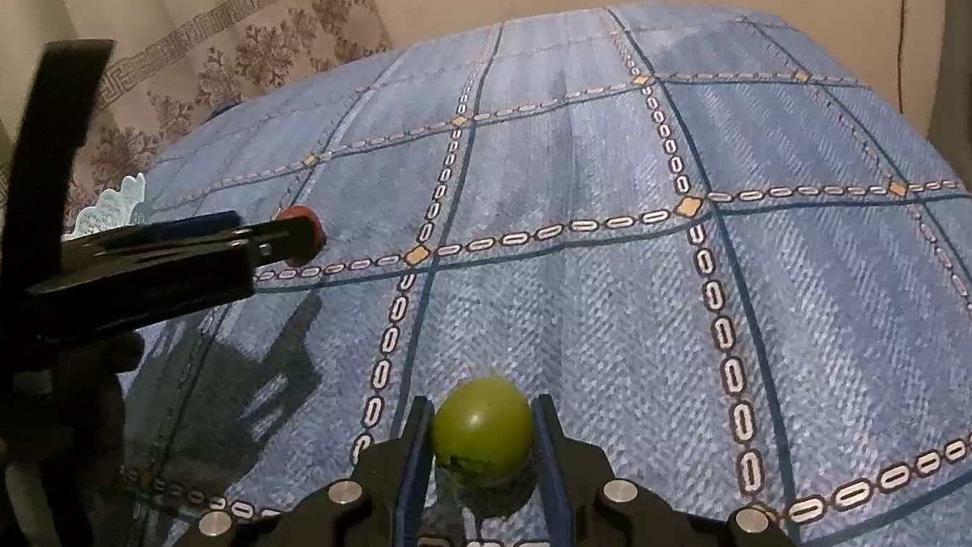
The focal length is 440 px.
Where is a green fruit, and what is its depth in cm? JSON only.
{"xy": [484, 426], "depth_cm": 10.4}
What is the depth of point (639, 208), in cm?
18.4
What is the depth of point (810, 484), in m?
0.090
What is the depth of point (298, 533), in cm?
6.2
